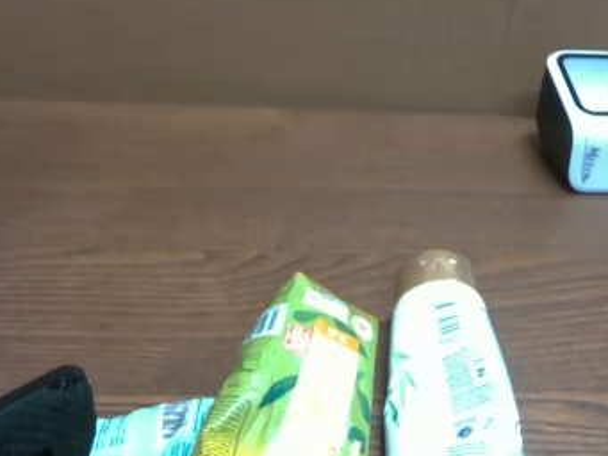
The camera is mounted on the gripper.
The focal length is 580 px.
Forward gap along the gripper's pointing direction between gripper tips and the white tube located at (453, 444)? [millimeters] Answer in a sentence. Counting only the direction the gripper points, the white tube located at (453, 444) is ahead of the jaw tips by 97 millimeters.
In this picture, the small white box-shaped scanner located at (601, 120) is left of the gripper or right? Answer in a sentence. Relative to the gripper, the small white box-shaped scanner located at (601, 120) is on the right.
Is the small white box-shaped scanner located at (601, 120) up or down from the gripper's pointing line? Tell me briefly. The gripper should go down.
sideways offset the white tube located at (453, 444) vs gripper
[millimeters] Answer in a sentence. Measured sideways from the fingers, the position of the white tube located at (453, 444) is 28 millimeters right.
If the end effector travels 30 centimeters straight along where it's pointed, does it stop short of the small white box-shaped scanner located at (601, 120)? Yes.
